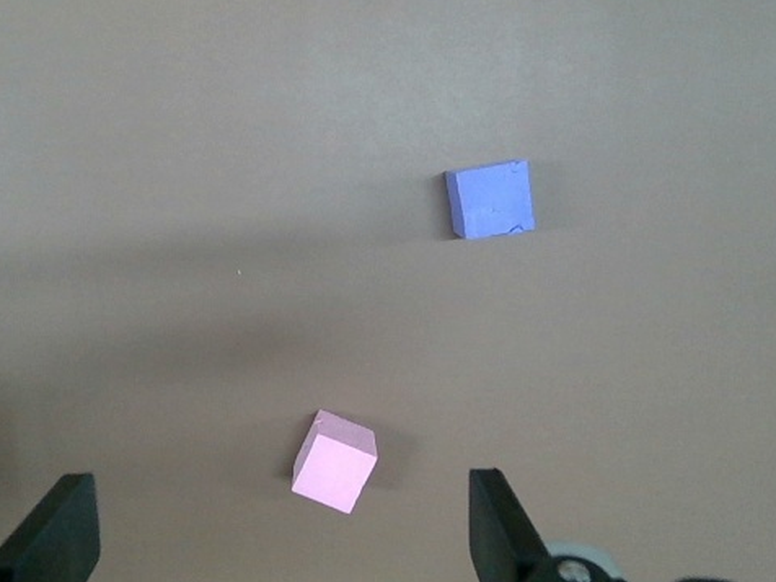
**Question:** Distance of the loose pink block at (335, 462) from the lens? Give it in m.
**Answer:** about 0.569 metres

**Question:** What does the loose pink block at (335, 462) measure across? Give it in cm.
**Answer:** about 6.7 centimetres

